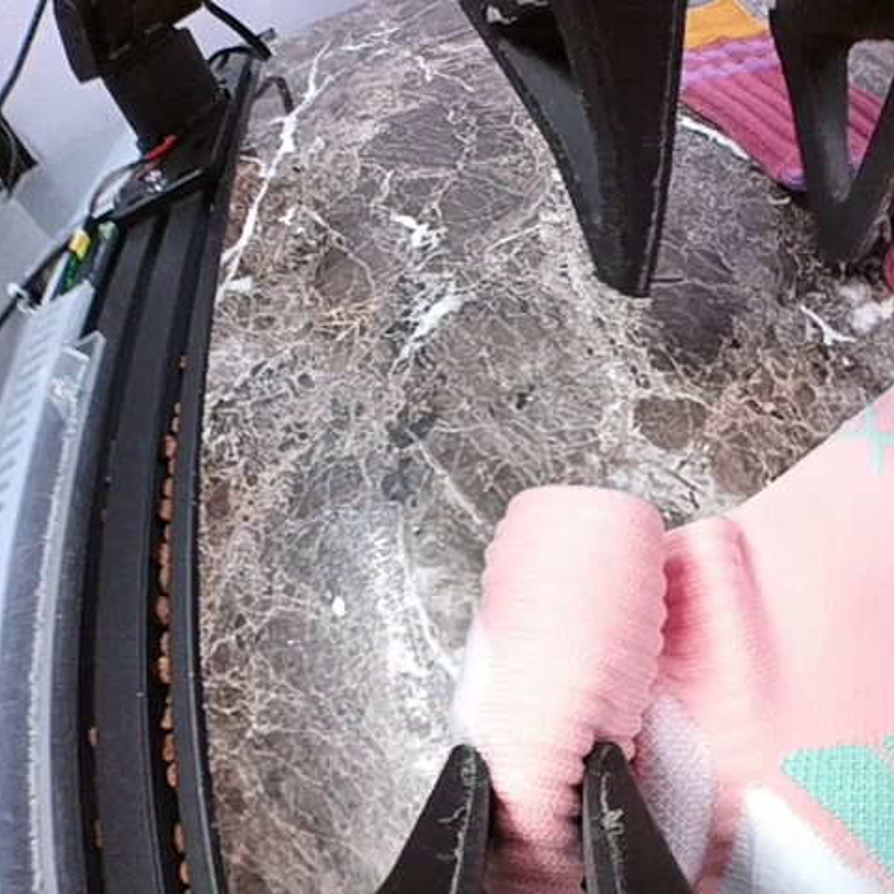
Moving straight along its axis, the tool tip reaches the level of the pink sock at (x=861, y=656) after 0.010 metres.
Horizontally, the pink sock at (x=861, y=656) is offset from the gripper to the right.
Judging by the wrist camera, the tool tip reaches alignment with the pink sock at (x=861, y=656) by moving up.
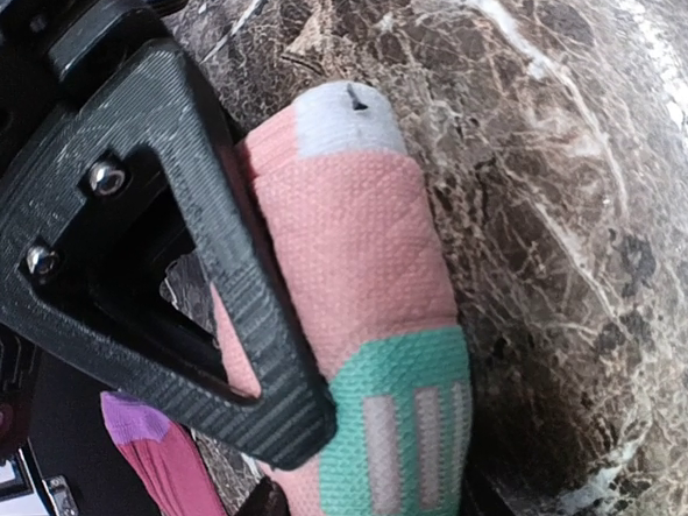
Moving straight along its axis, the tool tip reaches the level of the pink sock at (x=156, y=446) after 0.070 metres.
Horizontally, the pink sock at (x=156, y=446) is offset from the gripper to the left.
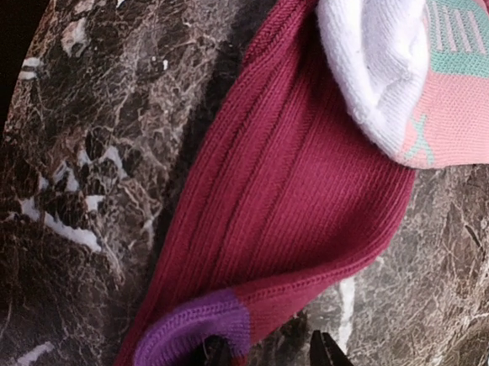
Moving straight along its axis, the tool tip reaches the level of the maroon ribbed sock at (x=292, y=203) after 0.017 metres.
